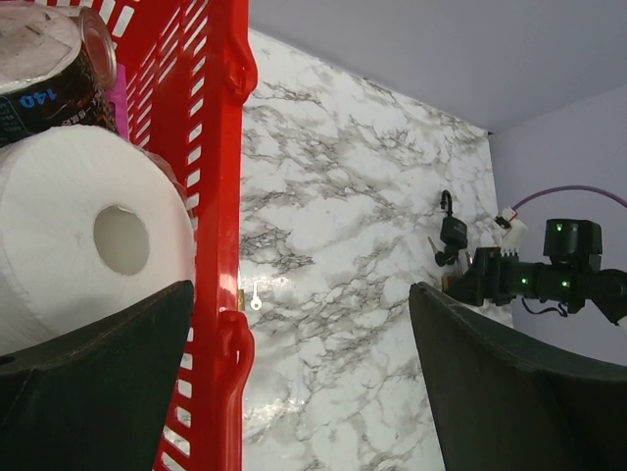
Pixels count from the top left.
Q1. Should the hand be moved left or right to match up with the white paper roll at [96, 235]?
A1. Left.

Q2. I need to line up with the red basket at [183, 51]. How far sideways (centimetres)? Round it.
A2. 9 centimetres to the left.

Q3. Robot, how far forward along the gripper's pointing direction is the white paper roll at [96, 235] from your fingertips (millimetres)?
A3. 29 millimetres.

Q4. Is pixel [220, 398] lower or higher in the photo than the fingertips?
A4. Lower.

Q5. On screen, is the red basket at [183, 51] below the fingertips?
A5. No.

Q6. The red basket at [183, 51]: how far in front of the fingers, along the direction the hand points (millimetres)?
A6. 207 millimetres.

